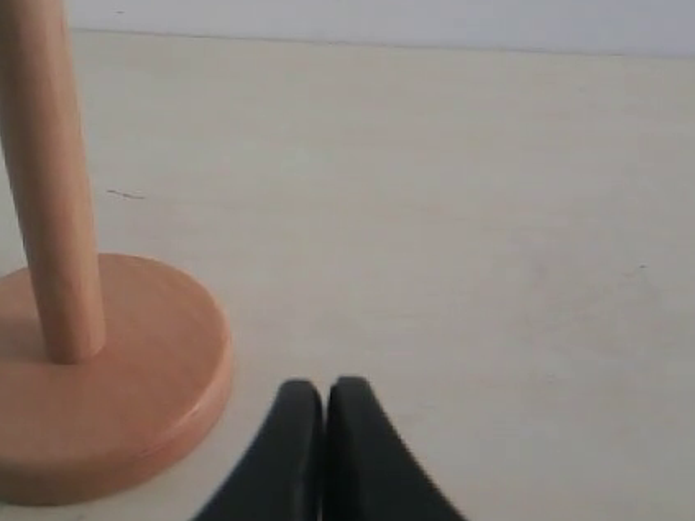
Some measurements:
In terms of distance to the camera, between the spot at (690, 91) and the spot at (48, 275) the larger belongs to the spot at (690, 91).
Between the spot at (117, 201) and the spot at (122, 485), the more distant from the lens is the spot at (117, 201).
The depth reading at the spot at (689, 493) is 32.7cm.
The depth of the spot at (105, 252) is 42.9cm.
